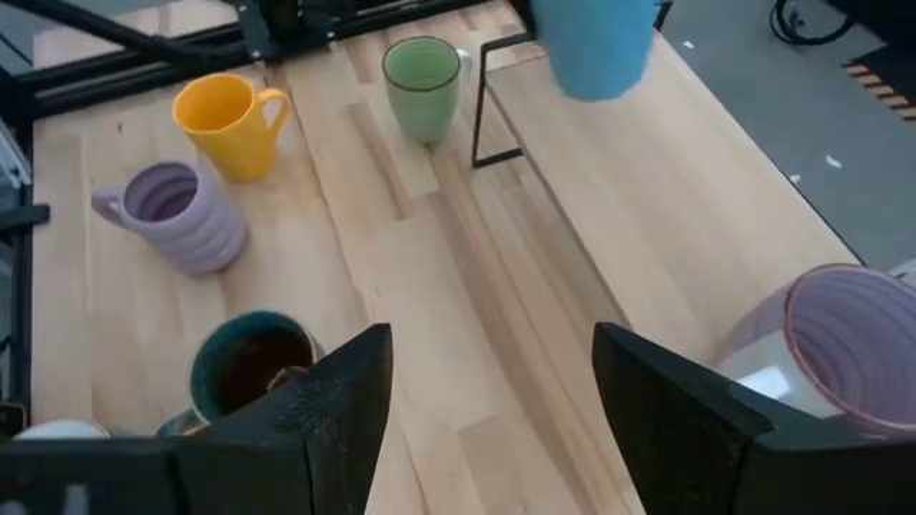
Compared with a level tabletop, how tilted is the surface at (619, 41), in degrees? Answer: 88
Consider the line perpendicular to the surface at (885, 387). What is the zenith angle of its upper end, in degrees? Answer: 87
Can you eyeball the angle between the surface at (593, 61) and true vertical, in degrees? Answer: 5
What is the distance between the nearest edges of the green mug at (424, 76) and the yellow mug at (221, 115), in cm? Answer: 10.6
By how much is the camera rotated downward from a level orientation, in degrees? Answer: 63
